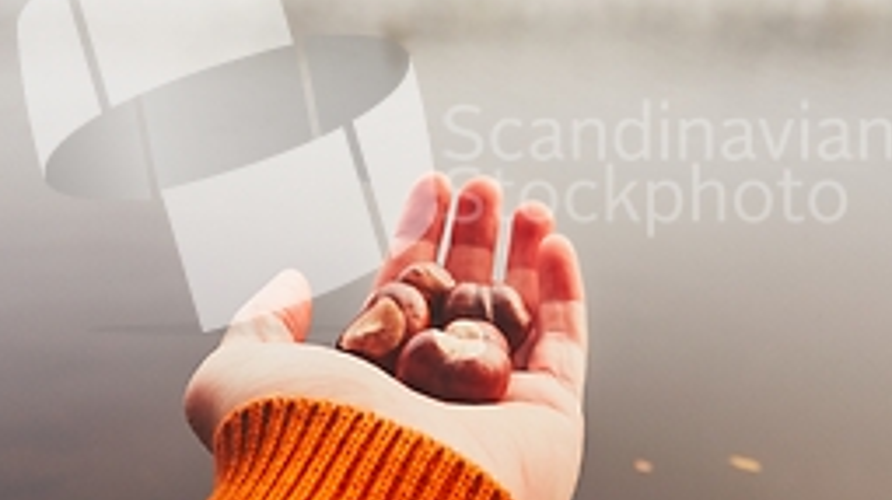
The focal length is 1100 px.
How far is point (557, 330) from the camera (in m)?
0.356
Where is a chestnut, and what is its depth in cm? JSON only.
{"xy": [456, 361], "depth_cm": 30.3}
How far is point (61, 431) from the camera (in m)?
0.325
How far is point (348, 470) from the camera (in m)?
0.236
